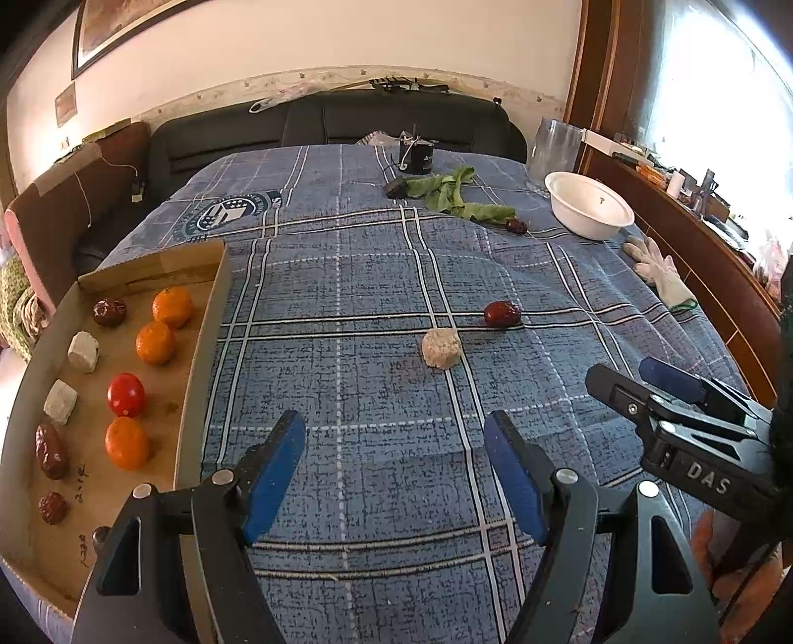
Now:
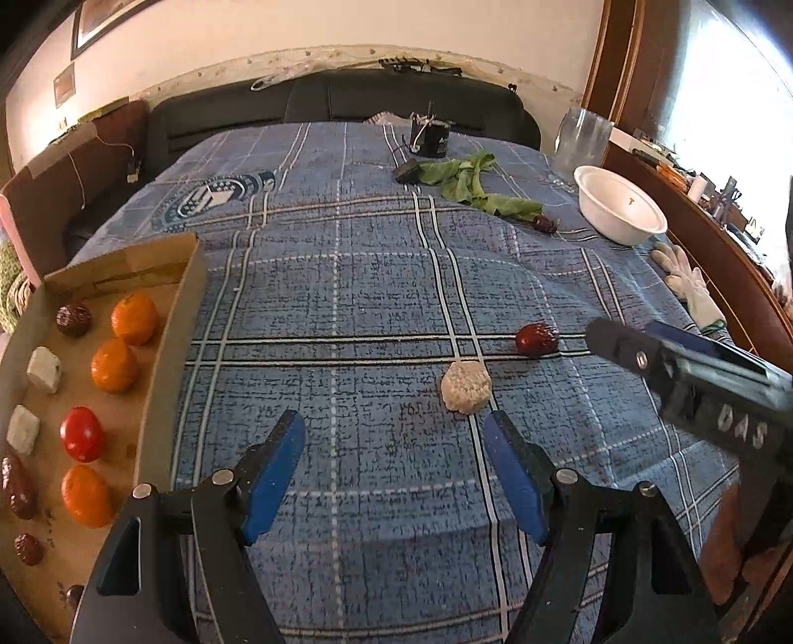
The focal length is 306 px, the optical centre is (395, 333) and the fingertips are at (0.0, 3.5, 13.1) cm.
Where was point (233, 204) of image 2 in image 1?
[248, 218]
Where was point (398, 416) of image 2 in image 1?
[388, 371]
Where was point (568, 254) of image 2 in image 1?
[534, 248]
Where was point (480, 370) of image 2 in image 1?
[452, 334]
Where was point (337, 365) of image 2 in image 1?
[341, 336]
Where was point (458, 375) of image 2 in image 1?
[434, 337]
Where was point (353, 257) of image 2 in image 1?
[351, 258]
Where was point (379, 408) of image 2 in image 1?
[374, 365]
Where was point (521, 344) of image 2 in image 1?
[488, 317]
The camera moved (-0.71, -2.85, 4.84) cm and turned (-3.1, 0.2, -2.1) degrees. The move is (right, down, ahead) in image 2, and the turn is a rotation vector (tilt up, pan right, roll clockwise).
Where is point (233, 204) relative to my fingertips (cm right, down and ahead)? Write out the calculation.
Match in image 1: (248, 218)
Lens distortion: too large to triangulate
Depth by eye ≈ 25.5 cm
Right of the camera ≈ -16.2 cm
Down from the camera ≈ -12.9 cm
Offset = (right, down, depth) - fingertips = (-16.2, -12.9, 25.5) - (0.0, 3.5, 13.1) = (-16.2, -16.4, 12.4) cm
Between the fingers? no
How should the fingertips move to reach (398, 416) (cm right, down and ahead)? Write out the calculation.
Match in image 1: (388, 371)
Lens distortion: small
With the camera's turn undone = (388, 371) rotated by (3.1, -0.2, 2.1) degrees = (386, 354)
Parallax in y = 354 - 416 = -62 px
Pixels from centre = 354 - 333 = 21 px
Depth = (focal length * move down - pixels from centre * move ahead) / parallax = (306 * (-2.85) - 21 * 4.84) / (-62) = (-872.1 - 101.64) / (-62) = -973.74 / (-62) = 15.7 cm
Right of the camera = (x - centre x) * depth / focal length = (398 - 395) * 15.7 / 306 = 0.2 cm
Down from the camera = (y - centre y) * depth / focal length = (416 - 333) * 15.7 / 306 = 4.3 cm
Offset = (right, down, depth) - fingertips = (0.2, 4.3, 15.7) - (0.0, 3.5, 13.1) = (0.2, 0.8, 2.6) cm
Between the fingers? no
